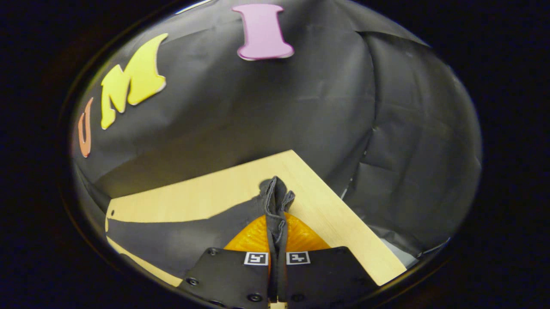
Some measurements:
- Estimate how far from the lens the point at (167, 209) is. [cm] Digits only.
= 31.1
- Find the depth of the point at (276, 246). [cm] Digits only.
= 8.5
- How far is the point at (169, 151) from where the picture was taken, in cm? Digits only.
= 33.8
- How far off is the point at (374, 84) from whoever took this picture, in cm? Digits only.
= 46.9
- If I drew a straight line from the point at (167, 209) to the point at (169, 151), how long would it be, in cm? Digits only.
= 21.3
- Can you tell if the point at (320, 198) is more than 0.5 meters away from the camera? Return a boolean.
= False
